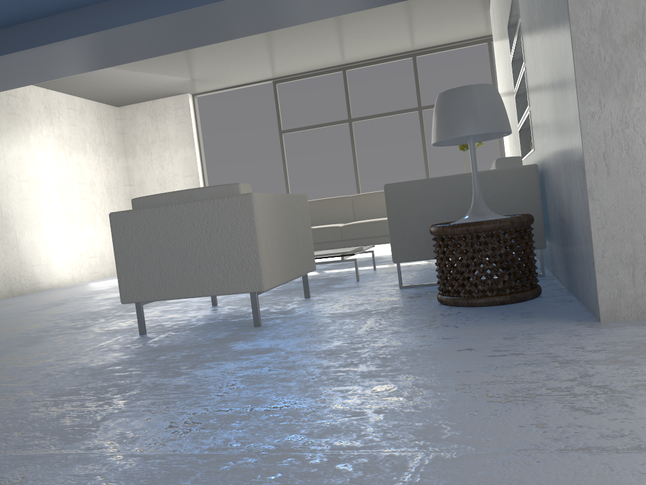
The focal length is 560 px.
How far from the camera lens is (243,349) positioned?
2.06 meters

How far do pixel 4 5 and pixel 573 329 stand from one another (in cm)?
170

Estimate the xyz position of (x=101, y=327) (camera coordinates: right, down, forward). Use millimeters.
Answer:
(-1216, 465, 3067)

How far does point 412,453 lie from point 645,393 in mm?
532

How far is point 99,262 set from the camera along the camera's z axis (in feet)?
25.3

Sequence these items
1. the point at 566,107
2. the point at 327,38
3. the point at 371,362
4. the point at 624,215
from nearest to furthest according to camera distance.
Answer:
the point at 371,362, the point at 624,215, the point at 566,107, the point at 327,38

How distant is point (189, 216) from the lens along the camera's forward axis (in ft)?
8.30

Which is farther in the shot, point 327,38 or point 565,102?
point 327,38

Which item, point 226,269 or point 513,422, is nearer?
point 513,422

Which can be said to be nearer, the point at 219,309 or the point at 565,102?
the point at 565,102

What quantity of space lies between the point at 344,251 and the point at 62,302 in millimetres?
2581

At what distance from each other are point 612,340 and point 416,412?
2.38ft

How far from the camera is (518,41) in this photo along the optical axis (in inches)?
141

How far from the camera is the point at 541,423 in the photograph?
1076 mm

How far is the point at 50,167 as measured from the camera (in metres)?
7.00

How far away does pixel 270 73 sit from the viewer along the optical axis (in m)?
7.64

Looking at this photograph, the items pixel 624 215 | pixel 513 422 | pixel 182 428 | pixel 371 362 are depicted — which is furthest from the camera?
pixel 624 215

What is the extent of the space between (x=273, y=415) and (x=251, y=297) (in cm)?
121

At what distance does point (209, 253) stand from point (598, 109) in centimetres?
164

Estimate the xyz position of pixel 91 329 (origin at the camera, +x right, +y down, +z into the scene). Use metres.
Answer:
(-1.25, 0.47, 3.02)

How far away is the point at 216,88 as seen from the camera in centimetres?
808

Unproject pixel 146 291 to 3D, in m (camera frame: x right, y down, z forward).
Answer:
(-0.83, 0.23, 2.62)

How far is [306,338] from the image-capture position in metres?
2.11
